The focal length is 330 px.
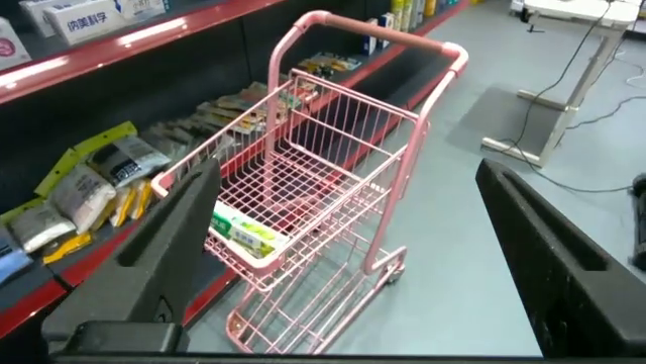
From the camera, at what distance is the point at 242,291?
3.924 feet

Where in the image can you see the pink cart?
(384,37)

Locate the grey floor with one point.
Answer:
[485, 293]

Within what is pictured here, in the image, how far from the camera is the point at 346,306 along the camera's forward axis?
1.17m

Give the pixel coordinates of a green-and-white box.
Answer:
(242,235)

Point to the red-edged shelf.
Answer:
(151,40)

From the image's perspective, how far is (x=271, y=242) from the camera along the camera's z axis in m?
0.61
